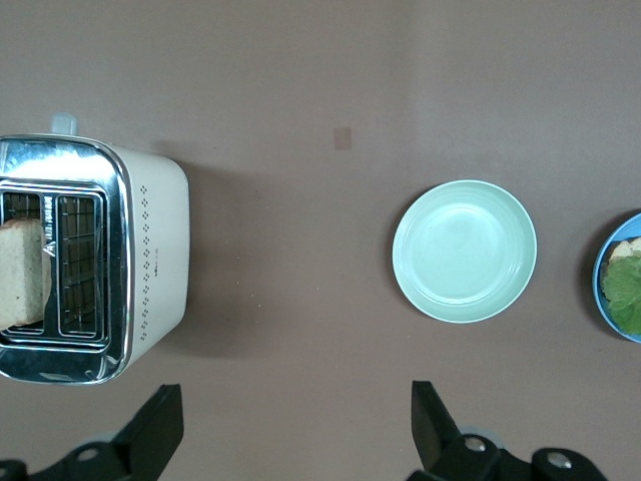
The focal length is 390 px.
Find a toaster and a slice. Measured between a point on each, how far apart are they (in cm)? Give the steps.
Toaster: pixel (110, 204), depth ≈ 36.5 cm
Slice: pixel (25, 266), depth ≈ 37.1 cm
Difference across the image ≈ 10.4 cm
Depth difference = 37.1 - 36.5 = 0.6 cm
Straight-line distance = √(difference across the image² + depth difference²) = √(10.4² + 0.6²) = 10.4 cm
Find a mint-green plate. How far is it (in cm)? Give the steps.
Location: (464, 251)
Opposite edges: (393, 251), (536, 251)
Apparent size = 536 - 393 = 143 px
Physical size ≈ 19.9 cm
Distance from the camera = focal length · physical size / apparent size = 390 · 19.9 / 143 = 54.3 cm
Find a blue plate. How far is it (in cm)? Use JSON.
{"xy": [624, 229], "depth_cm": 53.8}
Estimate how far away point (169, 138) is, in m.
0.536
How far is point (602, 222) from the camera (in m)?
0.548
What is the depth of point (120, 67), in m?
0.524
